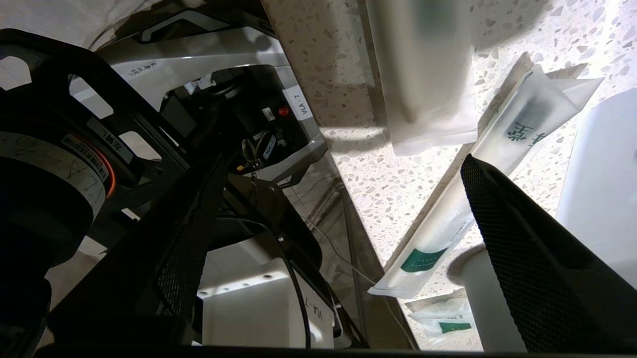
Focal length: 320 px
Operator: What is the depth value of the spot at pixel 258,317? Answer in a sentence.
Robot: In camera coordinates, the spot at pixel 258,317 has a depth of 0.386 m.
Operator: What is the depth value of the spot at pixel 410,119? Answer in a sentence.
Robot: In camera coordinates, the spot at pixel 410,119 has a depth of 0.146 m.
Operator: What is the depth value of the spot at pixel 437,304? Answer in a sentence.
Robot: In camera coordinates, the spot at pixel 437,304 has a depth of 0.300 m.
